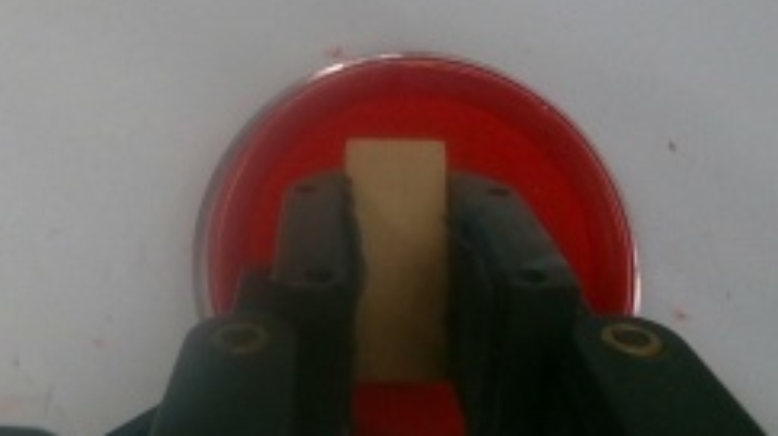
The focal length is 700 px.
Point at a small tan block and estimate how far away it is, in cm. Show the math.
Position in the image: (398, 245)
Endpoints: (395, 139), (395, 383)
Span in pixels = 383 − 139 = 244 px
Real span ≈ 3.5 cm
Depth = focal length × real span / span in pixels = 700 × 3.5 / 244 = 10.0 cm
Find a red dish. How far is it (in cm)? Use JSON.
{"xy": [558, 197], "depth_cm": 12.8}
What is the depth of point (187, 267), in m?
0.134
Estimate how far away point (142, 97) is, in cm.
14.1
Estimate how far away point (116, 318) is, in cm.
13.1
